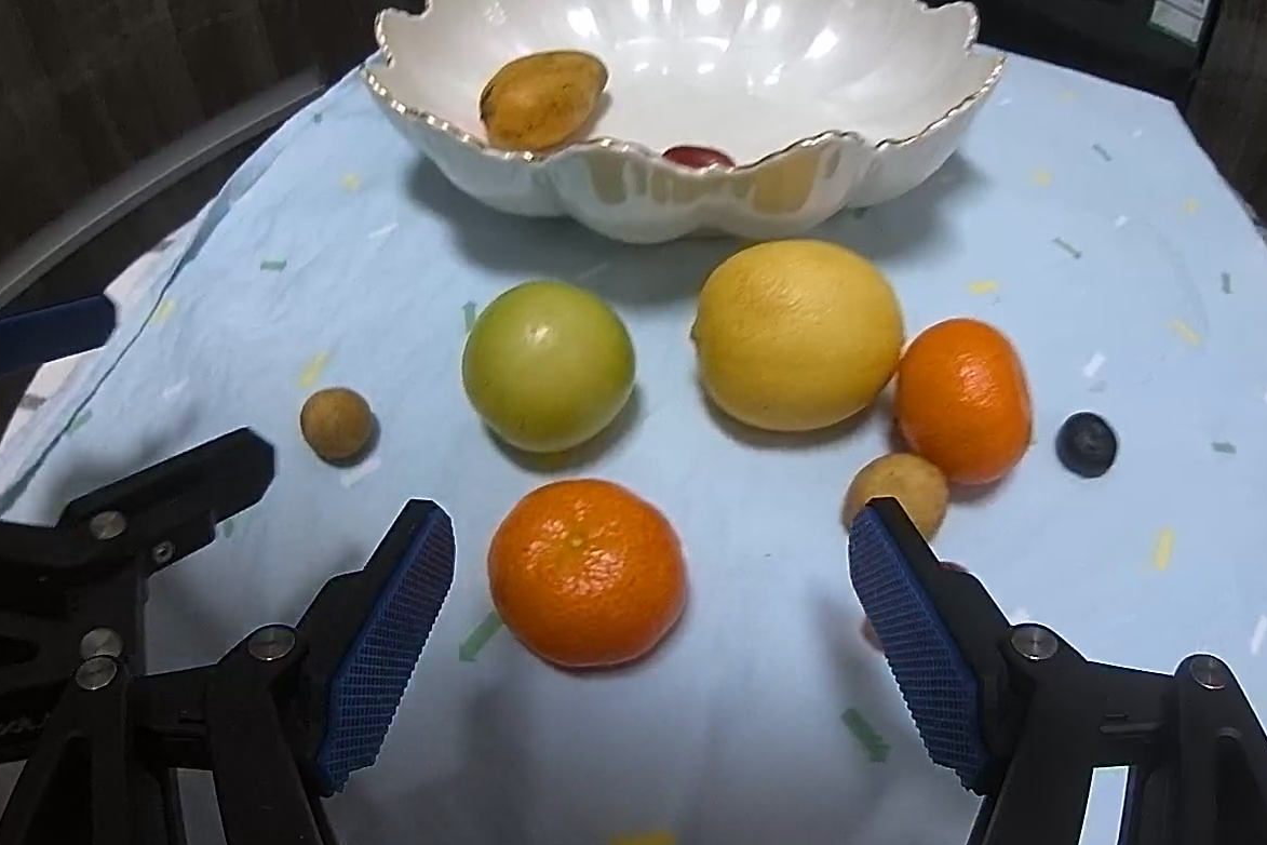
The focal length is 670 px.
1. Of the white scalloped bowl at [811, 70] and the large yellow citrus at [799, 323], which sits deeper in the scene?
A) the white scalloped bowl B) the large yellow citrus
A)
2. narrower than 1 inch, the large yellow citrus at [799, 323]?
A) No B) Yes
A)
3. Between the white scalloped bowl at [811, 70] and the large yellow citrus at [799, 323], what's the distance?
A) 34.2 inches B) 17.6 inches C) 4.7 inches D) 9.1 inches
D)
